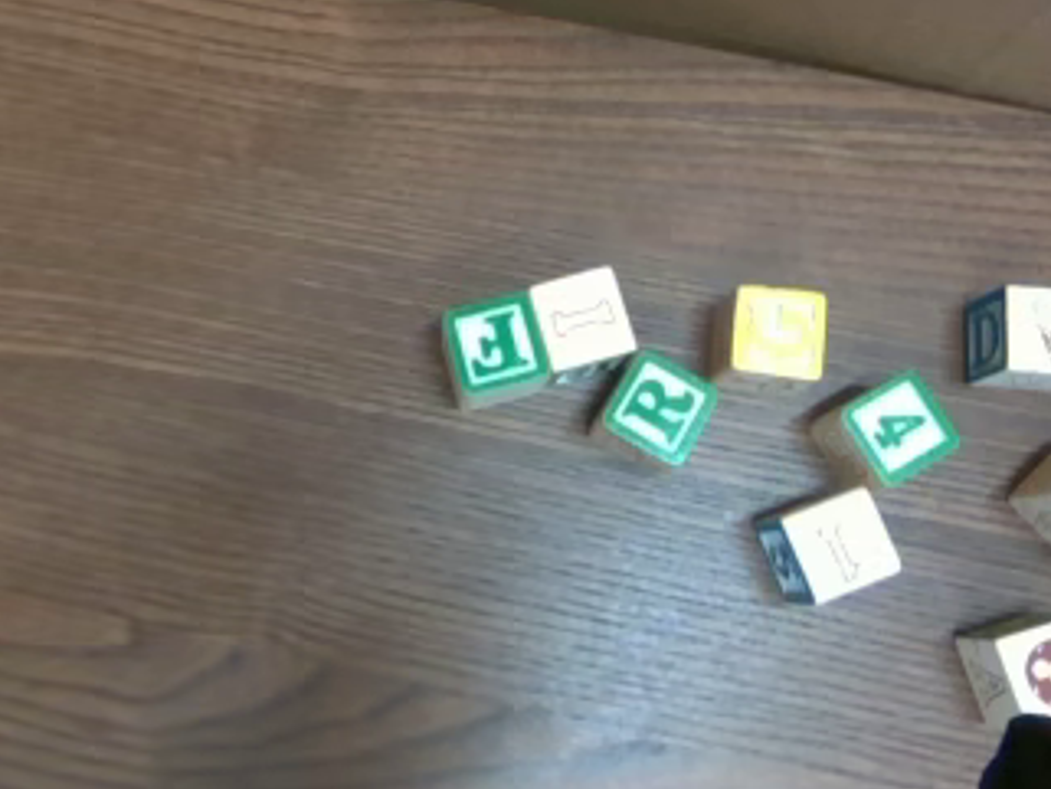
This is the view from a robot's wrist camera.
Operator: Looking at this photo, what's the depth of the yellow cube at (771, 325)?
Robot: Around 35.6 centimeters.
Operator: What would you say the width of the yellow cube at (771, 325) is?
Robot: Around 3.5 centimeters.
